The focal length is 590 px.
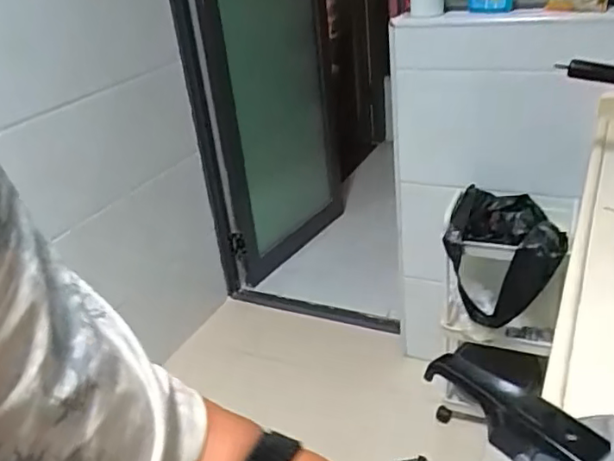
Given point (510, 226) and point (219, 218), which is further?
point (219, 218)

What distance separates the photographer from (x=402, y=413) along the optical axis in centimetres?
174.1

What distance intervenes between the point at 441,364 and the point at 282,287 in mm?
1696

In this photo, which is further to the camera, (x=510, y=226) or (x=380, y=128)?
(x=380, y=128)

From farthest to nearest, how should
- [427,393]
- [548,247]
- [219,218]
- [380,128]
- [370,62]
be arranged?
1. [380,128]
2. [370,62]
3. [219,218]
4. [427,393]
5. [548,247]

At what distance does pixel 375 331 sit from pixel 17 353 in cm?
183.2

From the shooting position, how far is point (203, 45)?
5.988ft

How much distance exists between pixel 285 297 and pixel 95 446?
2.046m

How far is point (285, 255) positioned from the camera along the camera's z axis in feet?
7.768

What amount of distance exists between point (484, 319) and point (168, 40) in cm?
123.1

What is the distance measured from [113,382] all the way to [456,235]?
116.3cm

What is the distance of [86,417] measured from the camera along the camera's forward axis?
0.238 m

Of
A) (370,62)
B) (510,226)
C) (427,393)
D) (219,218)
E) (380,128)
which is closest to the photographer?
(510,226)

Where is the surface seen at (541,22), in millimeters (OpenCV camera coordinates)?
(543, -479, 1361)

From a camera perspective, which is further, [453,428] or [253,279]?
[253,279]

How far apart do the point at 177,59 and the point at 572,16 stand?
1137mm

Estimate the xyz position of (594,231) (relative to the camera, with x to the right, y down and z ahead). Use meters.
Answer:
(0.429, 0.002, 0.879)

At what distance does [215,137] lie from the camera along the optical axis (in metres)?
2.029

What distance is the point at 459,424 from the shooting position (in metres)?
1.619

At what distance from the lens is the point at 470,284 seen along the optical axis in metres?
1.433

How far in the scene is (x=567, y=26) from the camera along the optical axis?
132.6 centimetres

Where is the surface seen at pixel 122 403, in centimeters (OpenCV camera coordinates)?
(-8.0, 7.5, 25.6)

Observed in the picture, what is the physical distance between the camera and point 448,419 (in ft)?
5.369
